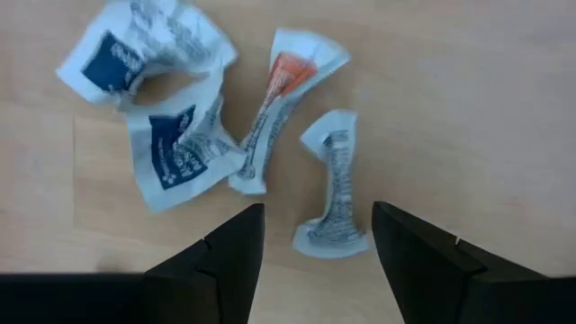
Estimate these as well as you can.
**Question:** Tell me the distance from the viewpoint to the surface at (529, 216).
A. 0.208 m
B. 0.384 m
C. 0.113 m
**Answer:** C

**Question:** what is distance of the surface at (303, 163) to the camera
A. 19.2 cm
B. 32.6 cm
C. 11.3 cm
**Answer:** C

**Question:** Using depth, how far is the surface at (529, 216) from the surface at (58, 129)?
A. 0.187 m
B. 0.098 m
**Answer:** A

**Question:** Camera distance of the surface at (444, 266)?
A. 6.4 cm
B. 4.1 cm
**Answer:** A

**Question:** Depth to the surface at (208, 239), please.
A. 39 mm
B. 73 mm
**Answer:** B

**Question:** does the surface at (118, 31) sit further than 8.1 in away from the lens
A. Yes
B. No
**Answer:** B

